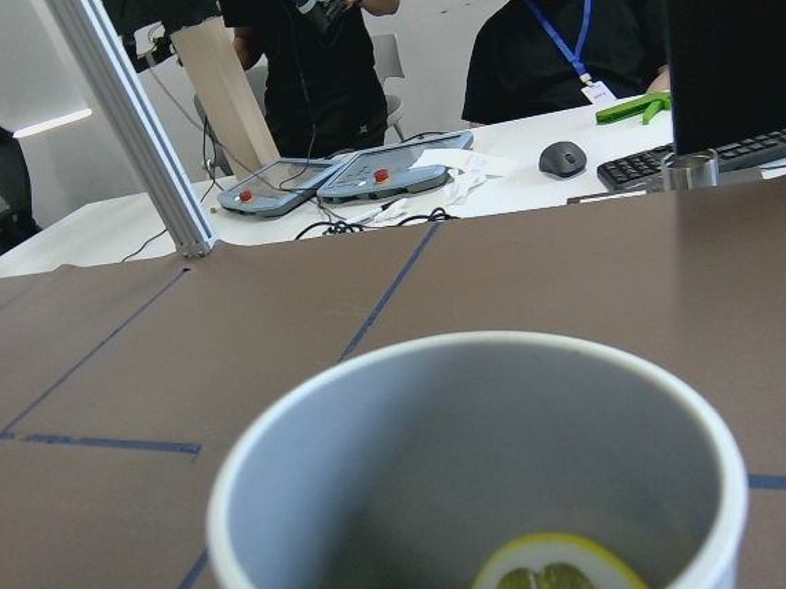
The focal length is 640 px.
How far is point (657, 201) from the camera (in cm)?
68.9
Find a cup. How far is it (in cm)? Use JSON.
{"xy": [364, 501], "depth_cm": 13.4}
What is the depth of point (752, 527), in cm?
34.2
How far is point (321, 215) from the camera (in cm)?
129.2
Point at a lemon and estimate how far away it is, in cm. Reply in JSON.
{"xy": [547, 577], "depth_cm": 13.0}
